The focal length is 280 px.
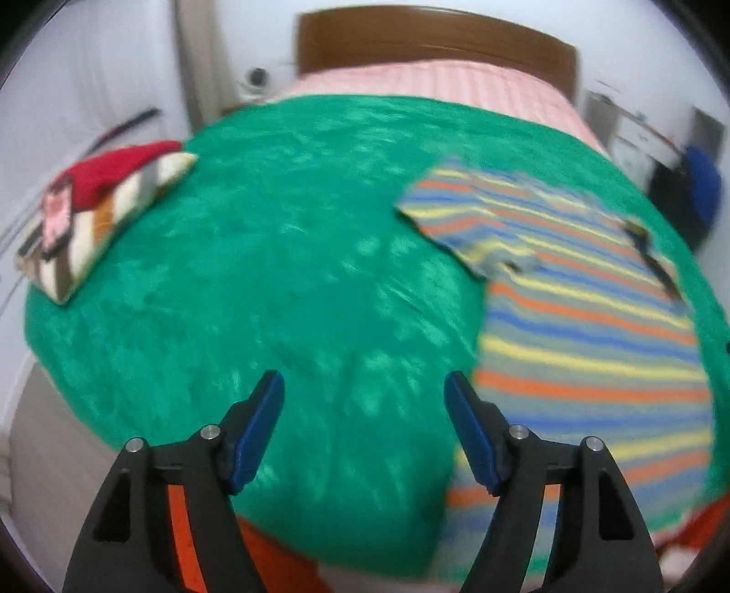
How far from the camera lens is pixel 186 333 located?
0.690ft

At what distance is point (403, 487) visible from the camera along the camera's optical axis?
0.144m

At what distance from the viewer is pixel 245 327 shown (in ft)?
0.707

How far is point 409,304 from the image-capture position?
228 millimetres

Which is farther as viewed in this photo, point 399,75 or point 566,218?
point 399,75

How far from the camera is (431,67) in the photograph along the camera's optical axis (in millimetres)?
1087

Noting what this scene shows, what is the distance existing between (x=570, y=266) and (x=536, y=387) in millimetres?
174

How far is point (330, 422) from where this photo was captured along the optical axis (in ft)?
0.560

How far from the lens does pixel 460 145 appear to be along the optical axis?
496 mm

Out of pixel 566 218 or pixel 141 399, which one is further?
pixel 566 218

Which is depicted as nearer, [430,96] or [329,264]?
[329,264]

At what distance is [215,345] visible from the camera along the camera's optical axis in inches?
8.03

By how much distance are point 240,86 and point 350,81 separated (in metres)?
0.942

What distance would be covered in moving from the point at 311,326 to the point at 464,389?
5.64 inches

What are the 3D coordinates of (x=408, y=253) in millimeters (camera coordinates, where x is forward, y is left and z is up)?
(267, -42, 46)

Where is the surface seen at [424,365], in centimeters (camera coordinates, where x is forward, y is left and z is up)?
(19.3, -4.2, -4.6)

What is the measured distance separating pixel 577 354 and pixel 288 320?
0.819ft
